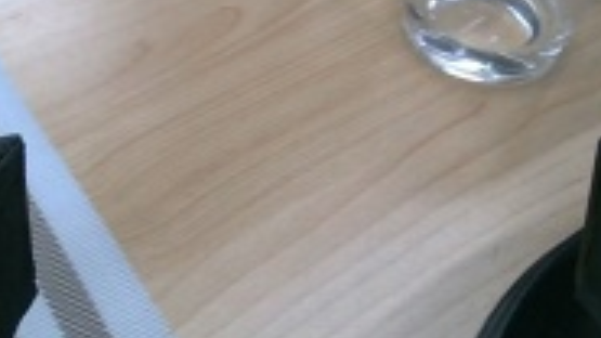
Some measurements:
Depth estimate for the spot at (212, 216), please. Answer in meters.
0.23

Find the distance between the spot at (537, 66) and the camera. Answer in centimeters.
27

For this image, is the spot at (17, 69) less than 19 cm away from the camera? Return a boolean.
False

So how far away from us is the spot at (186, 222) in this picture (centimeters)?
22

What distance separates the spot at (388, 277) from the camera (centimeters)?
22

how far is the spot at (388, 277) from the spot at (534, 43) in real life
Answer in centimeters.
11

